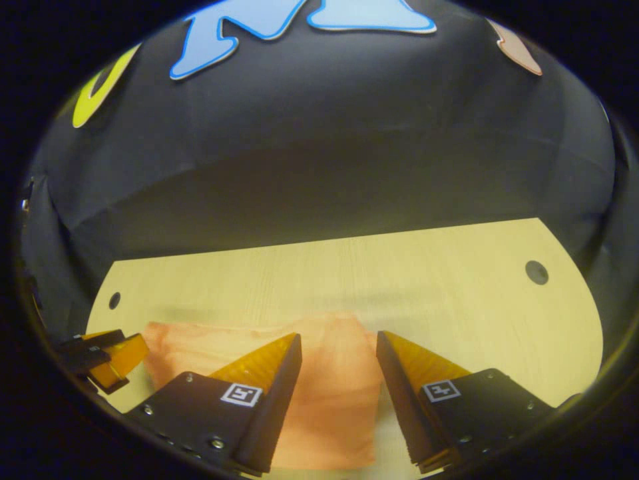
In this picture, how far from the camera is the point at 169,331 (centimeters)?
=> Looks like 24.1 cm.
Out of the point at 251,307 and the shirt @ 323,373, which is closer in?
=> The shirt @ 323,373, I think.
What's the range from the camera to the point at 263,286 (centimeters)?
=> Close to 29.7 cm.
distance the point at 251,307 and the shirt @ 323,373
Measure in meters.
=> Estimated: 0.141 m.
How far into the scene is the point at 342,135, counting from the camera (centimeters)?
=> 22.9 cm, roughly.
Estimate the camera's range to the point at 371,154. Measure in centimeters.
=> It's about 24.6 cm away.
